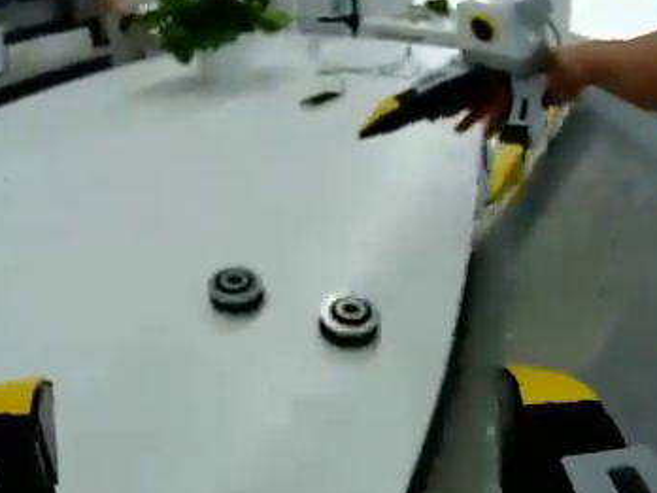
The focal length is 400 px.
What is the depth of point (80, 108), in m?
0.861
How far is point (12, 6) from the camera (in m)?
2.111
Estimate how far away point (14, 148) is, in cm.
65.4
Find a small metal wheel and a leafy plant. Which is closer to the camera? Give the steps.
Small metal wheel: pixel (236, 289), depth ≈ 30.1 cm
Leafy plant: pixel (208, 10), depth ≈ 84.4 cm
Compare the depths: 30.1 < 84.4
Answer: small metal wheel
